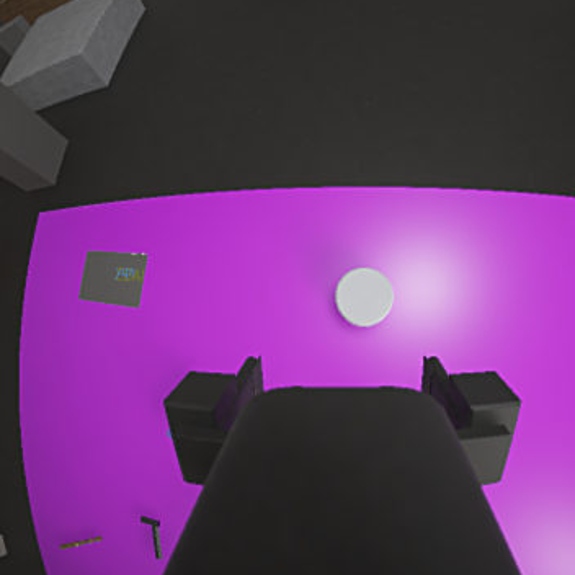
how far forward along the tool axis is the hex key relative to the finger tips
About 0.071 m.
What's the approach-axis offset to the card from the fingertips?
About 0.177 m.
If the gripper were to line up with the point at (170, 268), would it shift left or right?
Left.
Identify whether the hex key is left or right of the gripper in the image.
Left.
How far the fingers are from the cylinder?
About 0.144 m.
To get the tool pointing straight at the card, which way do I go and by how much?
Left by 0.231 m; up by 0.006 m.
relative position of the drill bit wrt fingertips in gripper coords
Left by 0.291 m; down by 0.273 m; forward by 0.057 m.
